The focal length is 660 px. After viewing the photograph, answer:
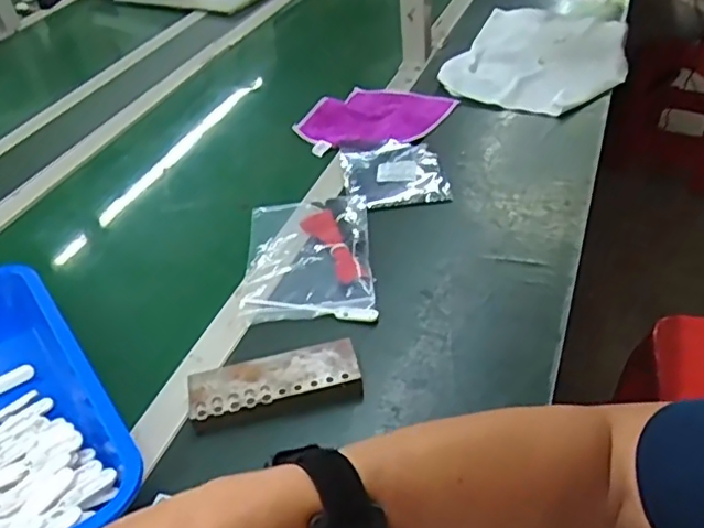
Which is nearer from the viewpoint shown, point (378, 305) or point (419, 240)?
point (378, 305)

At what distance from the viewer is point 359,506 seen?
0.935 feet

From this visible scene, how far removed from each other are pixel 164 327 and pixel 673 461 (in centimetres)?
53.4

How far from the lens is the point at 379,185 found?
0.816 metres

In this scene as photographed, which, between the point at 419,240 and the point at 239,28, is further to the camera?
the point at 239,28

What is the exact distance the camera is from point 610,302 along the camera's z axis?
1712 mm

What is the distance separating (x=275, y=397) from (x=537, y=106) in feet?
2.080

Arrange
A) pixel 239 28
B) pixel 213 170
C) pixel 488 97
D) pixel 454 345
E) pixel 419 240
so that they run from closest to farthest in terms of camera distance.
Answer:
pixel 454 345 → pixel 419 240 → pixel 213 170 → pixel 488 97 → pixel 239 28

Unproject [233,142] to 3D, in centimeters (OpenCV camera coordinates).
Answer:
(-16.6, -17.0, 92.5)

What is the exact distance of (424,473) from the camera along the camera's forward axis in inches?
12.09

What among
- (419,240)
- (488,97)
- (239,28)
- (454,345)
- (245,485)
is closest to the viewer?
(245,485)

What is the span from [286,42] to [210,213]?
1.524ft

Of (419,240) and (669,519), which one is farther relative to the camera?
(419,240)

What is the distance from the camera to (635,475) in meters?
0.314

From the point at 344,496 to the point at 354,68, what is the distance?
3.012 ft

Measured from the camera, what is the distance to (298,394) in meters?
0.571

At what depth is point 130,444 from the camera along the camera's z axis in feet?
1.690

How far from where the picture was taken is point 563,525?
327 millimetres

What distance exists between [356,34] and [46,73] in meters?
0.774

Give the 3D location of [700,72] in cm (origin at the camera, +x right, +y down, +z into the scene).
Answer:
(115.6, -63.6, 216.4)

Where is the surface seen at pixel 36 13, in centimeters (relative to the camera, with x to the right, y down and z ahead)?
(-66.2, -52.6, 139.3)

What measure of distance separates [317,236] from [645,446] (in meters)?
0.480

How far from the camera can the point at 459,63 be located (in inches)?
39.06
